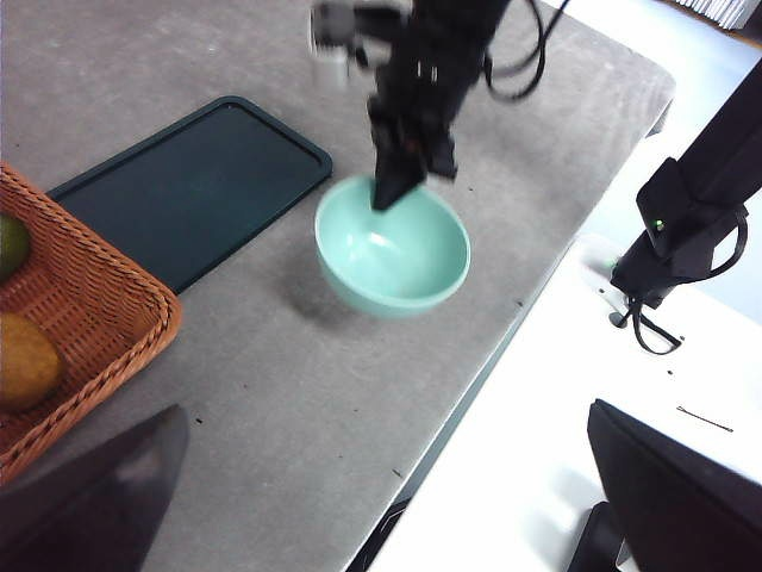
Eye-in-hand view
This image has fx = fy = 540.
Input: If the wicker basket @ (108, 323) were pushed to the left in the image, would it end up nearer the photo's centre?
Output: no
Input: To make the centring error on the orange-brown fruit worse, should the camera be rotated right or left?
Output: right
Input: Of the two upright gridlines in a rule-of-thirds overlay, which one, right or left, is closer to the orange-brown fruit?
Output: left
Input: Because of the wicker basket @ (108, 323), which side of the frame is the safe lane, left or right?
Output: right
